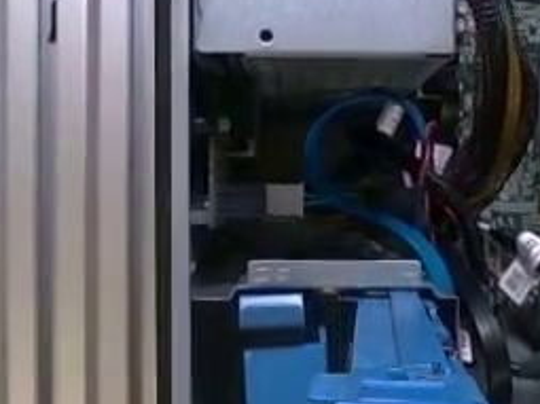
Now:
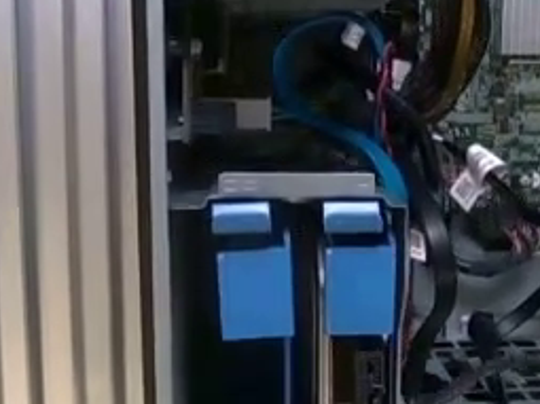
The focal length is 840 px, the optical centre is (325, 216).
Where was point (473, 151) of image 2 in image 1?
[524, 239]
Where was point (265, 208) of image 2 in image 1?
[299, 299]
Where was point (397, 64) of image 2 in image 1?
[437, 148]
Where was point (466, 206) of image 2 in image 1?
[518, 299]
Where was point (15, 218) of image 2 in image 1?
[30, 316]
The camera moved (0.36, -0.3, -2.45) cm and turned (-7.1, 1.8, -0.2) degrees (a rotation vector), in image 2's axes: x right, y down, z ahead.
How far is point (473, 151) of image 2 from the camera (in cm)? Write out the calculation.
Match in image 1: (524, 239)
Lens distortion: small
Corrected for the turn = (524, 239) rotated by (7.1, -1.8, 0.2) degrees = (497, 135)
Shift in x = 497 − 473 = 24 px
Pixels from centre = 497 − 325 = 172 px
Depth = (focal length × move right − pixels from centre × move ahead) ÷ shift = (840 × 0.36 − 172 × (-2.45)) ÷ 24 = (302.4 − (-421.4)) ÷ 24 = 723.8 ÷ 24 = 30.2 cm
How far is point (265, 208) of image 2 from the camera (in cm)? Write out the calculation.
Match in image 1: (299, 299)
Lens distortion: small
Corrected for the turn = (299, 299) rotated by (7.1, -1.8, 0.2) degrees = (273, 195)
Shift in y = 195 − 208 = -13 px
Pixels from centre = 195 − 216 = -21 px
Depth = (focal length × move down − pixels from centre × move ahead) ÷ shift = (840 × (-0.3) − (-21) × (-2.45)) ÷ (-13) = (-252 − 51.45) ÷ (-13) = -303.45 ÷ (-13) = 23.3 cm
